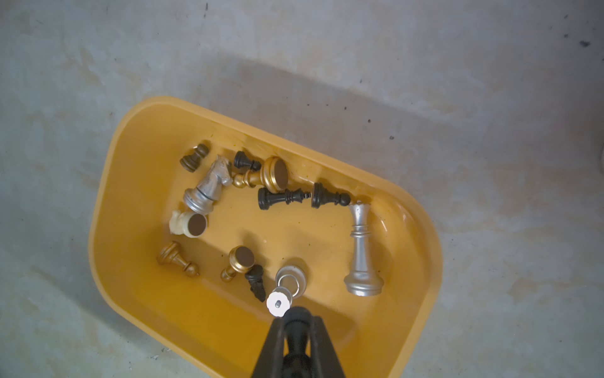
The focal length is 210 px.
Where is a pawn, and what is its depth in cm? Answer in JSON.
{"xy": [324, 197], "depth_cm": 18.3}
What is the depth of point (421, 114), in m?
0.177
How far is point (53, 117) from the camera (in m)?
0.269
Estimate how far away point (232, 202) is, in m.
0.216
